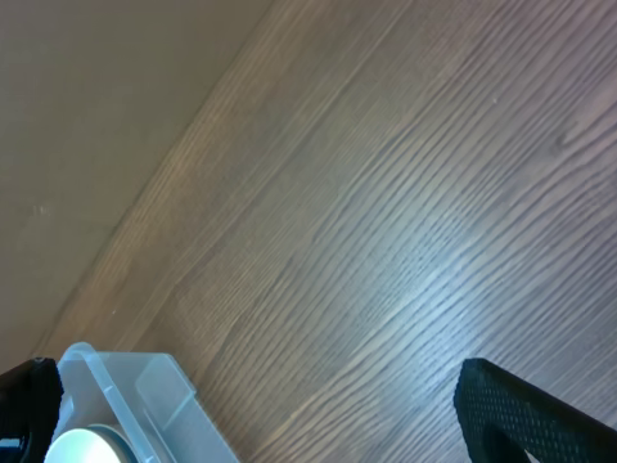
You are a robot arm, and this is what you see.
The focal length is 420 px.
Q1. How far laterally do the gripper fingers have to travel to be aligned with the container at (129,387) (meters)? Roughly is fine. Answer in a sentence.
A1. The lateral move that lines the hand up with the container at (129,387) is 0.13 meters left.

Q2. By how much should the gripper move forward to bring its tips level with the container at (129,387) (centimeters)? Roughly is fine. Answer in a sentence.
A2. Along the tool axis, the container at (129,387) sits beyond the tool tip by 26 centimeters.

